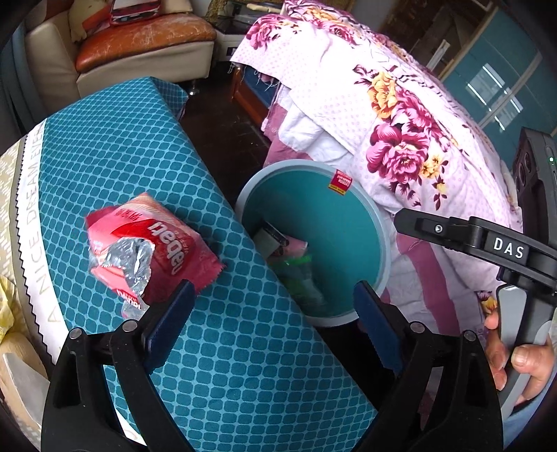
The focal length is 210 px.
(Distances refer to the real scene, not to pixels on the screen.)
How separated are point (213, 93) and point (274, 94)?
708 millimetres

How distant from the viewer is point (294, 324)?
0.158 meters

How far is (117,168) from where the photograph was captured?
168mm

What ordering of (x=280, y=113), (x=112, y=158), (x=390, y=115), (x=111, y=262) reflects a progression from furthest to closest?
(x=280, y=113) → (x=390, y=115) → (x=112, y=158) → (x=111, y=262)

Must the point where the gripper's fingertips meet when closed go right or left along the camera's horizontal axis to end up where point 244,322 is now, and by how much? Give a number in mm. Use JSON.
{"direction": "left", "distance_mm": 21}

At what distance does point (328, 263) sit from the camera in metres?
0.435

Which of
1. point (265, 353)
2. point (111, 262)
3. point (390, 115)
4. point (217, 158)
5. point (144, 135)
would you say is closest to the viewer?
point (111, 262)

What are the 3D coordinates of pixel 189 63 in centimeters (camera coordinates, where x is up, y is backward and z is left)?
(74.5, -71.2, 37.8)

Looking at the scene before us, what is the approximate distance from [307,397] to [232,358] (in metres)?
0.072

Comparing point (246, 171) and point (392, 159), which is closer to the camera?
point (392, 159)

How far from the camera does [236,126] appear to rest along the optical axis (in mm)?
926

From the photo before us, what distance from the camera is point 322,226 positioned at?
423 mm

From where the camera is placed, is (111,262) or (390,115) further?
(390,115)

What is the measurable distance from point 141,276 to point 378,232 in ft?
1.050

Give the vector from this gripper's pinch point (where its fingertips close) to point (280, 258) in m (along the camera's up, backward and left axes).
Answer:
(-0.031, -0.304, -0.017)

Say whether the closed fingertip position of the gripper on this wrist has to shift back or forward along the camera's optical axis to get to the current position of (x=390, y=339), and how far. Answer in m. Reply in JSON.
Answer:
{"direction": "back", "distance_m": 0.063}

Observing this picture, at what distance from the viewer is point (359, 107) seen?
326 millimetres

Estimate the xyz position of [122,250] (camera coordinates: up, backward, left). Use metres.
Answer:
(-0.013, -0.089, 0.076)

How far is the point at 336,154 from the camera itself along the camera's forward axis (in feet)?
1.418

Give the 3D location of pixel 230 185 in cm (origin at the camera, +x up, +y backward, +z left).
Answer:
(15.5, -80.2, 16.0)

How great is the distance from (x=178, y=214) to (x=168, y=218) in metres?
0.055

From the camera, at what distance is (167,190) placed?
174 mm

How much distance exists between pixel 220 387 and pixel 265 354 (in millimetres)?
45

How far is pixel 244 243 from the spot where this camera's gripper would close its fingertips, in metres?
0.054

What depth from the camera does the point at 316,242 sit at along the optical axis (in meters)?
0.460

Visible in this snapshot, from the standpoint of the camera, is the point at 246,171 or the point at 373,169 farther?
the point at 246,171

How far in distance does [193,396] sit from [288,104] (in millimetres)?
567
